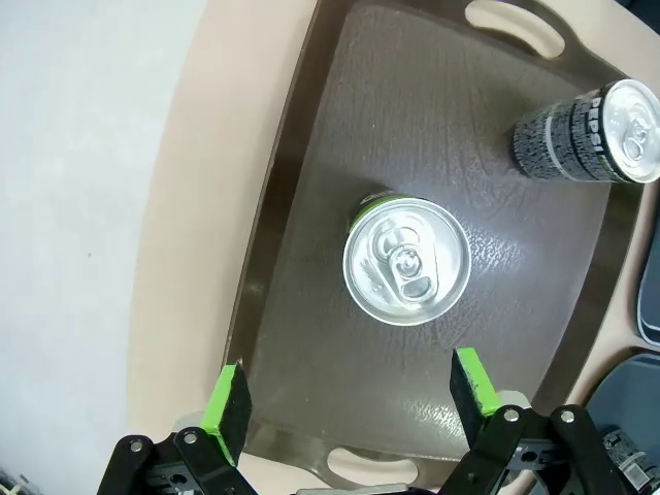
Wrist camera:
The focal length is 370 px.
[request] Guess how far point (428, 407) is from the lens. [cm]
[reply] Approximately 29 centimetres.
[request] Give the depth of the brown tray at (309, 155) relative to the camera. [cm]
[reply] About 25 centimetres from the camera.
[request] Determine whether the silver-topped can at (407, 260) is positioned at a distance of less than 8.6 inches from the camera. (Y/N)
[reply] Y
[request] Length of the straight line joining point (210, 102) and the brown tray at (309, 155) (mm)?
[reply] Roughly 84 millimetres.
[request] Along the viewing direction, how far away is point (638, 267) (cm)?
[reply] Close to 26 centimetres.
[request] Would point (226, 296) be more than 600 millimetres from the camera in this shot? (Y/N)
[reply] N
